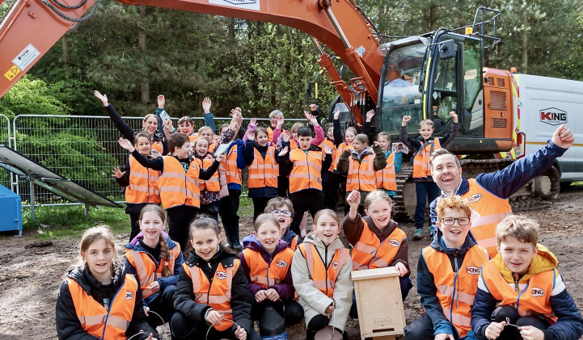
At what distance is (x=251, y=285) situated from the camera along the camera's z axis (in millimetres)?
3890

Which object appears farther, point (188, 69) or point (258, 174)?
point (188, 69)

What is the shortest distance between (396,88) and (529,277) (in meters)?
6.43

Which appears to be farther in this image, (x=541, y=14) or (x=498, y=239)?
(x=541, y=14)

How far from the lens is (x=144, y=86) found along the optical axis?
17310mm

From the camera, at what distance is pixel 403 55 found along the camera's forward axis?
29.9 feet

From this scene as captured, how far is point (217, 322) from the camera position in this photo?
3.27 m

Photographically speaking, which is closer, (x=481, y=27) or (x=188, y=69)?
(x=481, y=27)

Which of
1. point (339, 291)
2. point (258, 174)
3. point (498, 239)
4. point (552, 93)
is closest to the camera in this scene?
point (498, 239)

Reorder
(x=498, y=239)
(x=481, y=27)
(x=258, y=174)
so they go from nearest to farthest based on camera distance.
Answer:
(x=498, y=239)
(x=258, y=174)
(x=481, y=27)

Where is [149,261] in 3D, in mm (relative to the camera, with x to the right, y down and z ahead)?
(-1047, 676, 3873)

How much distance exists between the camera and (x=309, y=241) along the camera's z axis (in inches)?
155

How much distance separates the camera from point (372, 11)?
1852 centimetres

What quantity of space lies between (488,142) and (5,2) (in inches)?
611

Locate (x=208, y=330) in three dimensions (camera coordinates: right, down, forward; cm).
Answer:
(-54, 105, 343)

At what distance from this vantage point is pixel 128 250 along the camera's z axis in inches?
152

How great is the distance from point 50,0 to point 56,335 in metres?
3.44

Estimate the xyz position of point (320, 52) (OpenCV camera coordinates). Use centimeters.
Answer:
(48, -197, 899)

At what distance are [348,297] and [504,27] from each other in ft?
62.8

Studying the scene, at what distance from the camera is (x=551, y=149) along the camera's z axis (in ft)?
10.9

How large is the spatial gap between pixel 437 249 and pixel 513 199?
8.10 meters

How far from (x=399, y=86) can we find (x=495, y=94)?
7.11 feet

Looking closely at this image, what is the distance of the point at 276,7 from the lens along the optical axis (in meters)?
7.48
